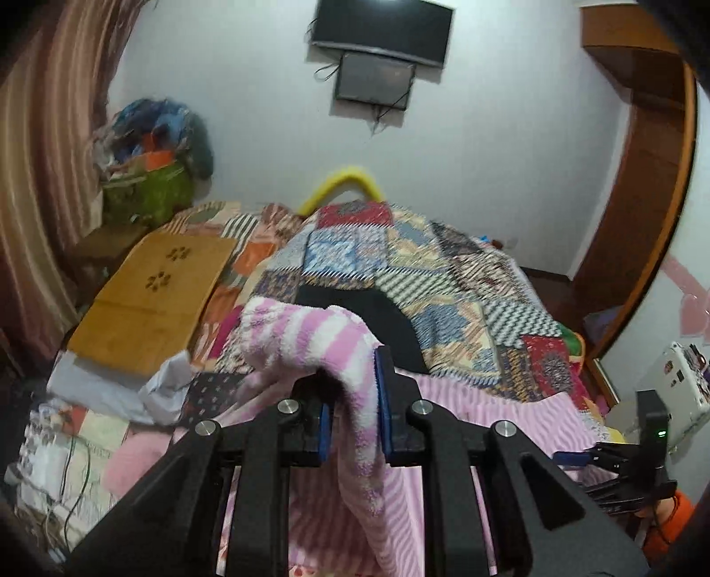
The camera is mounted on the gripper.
Which one's nearer, pixel (250, 71) or pixel (538, 339)? pixel (538, 339)
How far does the camera sit from pixel (435, 363) (cm)? 41.9
From the camera, how far is pixel (427, 123) (cm)? 134.5
What margin of depth does pixel (394, 182) have over pixel (426, 57) (cm)? 54.8
How much distance separates the camera from pixel (388, 182) (cm)? 157.1
Roughly how far is pixel (250, 71) from pixel (388, 182) in the actual scene (cm)? 108.4
